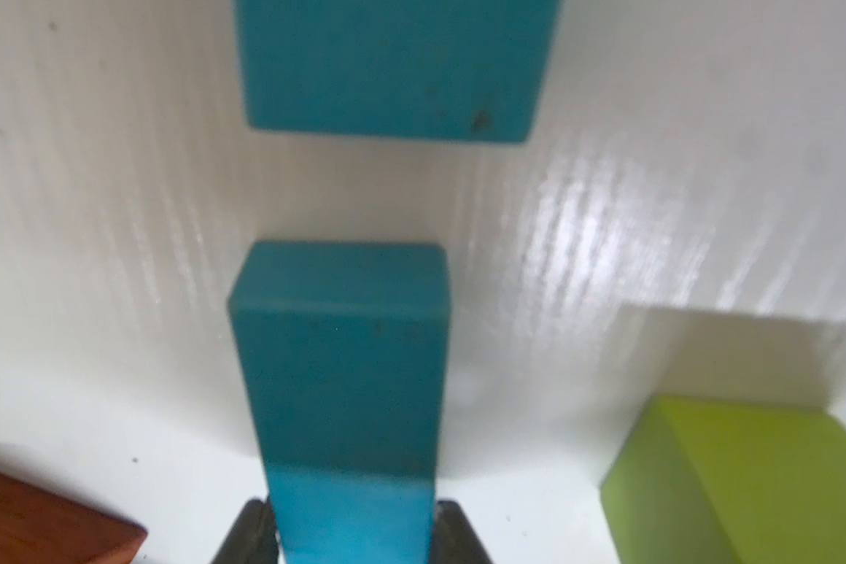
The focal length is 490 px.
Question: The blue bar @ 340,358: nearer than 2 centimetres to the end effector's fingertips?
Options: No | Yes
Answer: No

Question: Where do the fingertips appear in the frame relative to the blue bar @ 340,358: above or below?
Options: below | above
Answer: below

